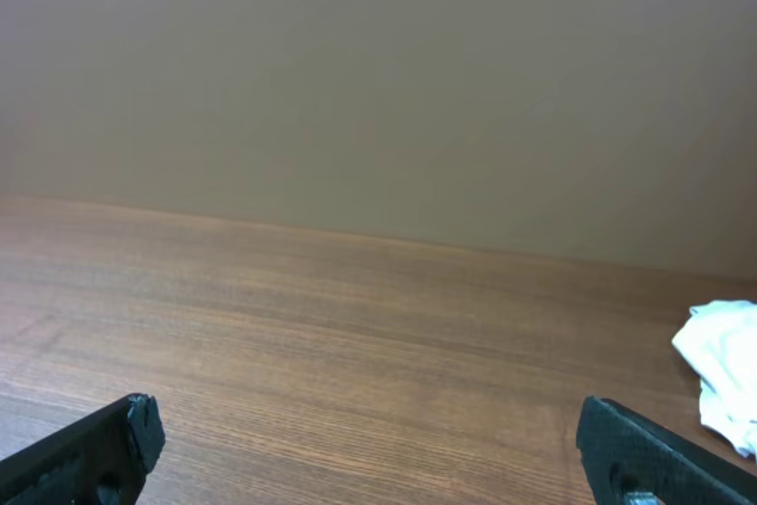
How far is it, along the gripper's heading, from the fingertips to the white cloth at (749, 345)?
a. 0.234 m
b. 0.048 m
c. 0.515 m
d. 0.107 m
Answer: a
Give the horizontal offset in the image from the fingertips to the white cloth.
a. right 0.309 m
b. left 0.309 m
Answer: a
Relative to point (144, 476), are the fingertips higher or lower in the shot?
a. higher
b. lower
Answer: a
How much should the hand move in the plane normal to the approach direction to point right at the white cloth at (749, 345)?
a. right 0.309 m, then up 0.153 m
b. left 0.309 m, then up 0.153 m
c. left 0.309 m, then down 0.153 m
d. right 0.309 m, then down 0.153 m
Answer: d
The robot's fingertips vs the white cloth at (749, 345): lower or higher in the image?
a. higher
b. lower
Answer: b
